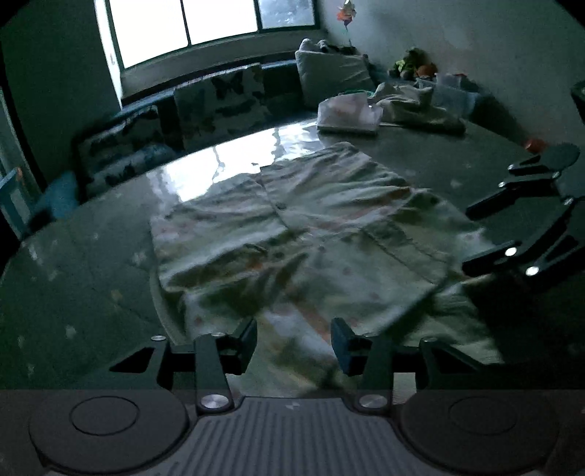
The distance between the camera and the surface at (108, 180) comes out to 49.0 inches.
The straight-line distance between the surface at (108, 180) and the surface at (296, 389) is 63.0 inches.
In the comparison between the surface at (149, 78) and the surface at (234, 273), the closer to the camera is the surface at (234, 273).
